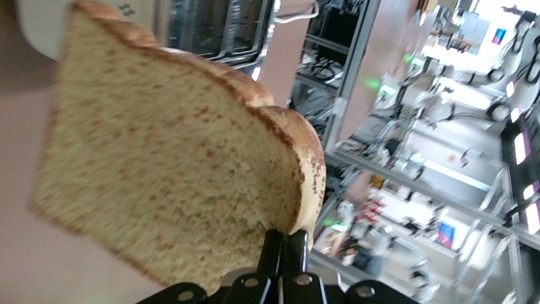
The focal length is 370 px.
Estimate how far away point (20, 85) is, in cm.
34.9
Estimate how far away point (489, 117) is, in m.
1.96
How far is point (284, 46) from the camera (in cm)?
83.4
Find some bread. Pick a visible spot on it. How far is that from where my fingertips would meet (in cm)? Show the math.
Where the fingertips would meet: pixel (286, 249), depth ~ 16.4 cm
Bread: pixel (175, 160), depth ~ 16.2 cm
Ahead = object depth - fingertip depth = 16.2 - 16.4 = -0.2 cm
Right of the fingertips ~ -4.8 cm
Down from the fingertips ~ -3.9 cm
Total distance = sqrt(ahead**2 + right**2 + down**2) = sqrt((-0.2)**2 + (-4.8)**2 + (-3.9)**2) = 6.2 cm
